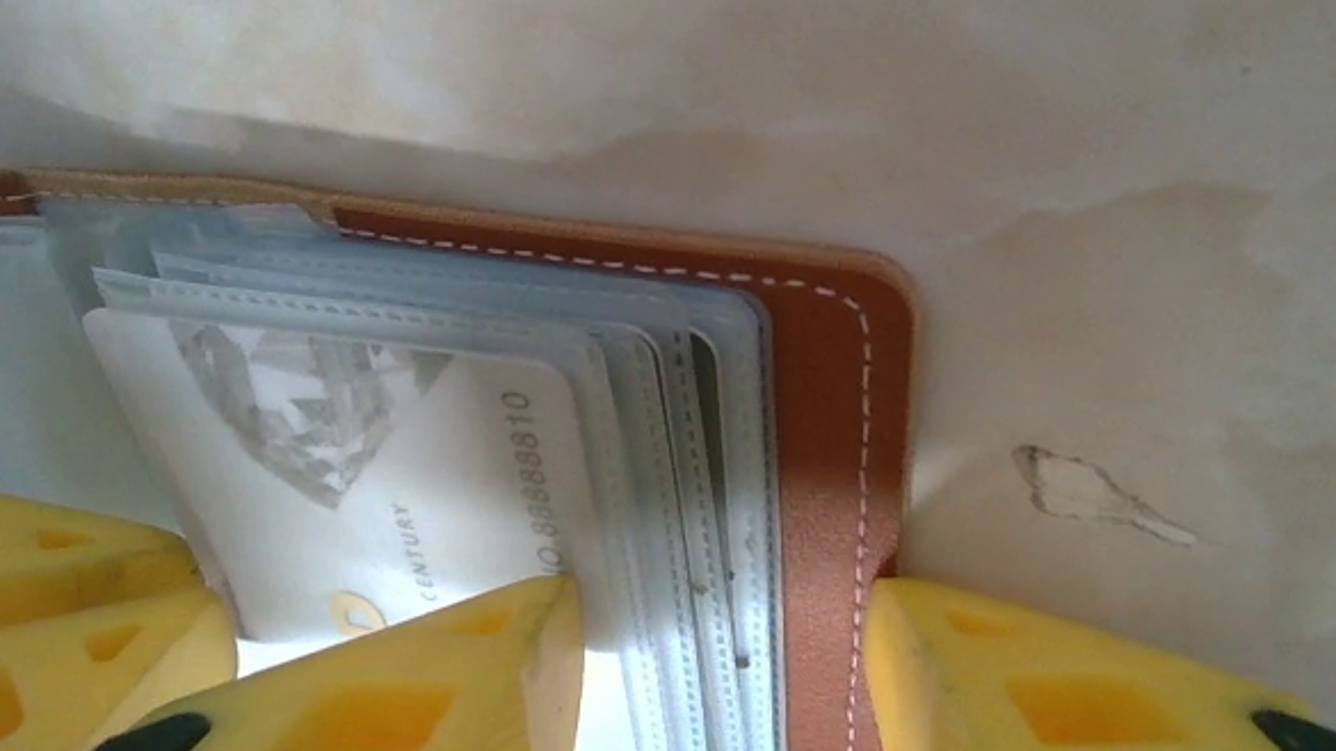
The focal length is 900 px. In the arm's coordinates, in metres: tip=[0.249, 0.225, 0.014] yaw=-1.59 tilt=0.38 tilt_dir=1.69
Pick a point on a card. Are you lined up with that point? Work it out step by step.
Card: at (339, 453)
Spot straight below the gripper: (732, 618)
Offset right in the image ≈ -0.039 m
Offset up in the image ≈ 0.016 m
Image right, in the arm's axes = (cos(yaw), sin(yaw)) = (cos(-1.59), sin(-1.59)) = (-0.019, -1.000)
Image up, in the arm's axes = (-sin(yaw), cos(yaw)) = (1.000, -0.019)
Move = offset right · image right + offset up · image up = -0.039 · (-0.019, -1.000) + 0.016 · (1.000, -0.019) = (0.017, 0.039) m
Target = tip + move = (0.249, 0.225) + (0.017, 0.039) = (0.266, 0.264) m
Length of the move = √(0.017² + 0.039²) = 0.043 m
Lined up (within 0.02 m)? 0.043 ≥ 0.02, so no
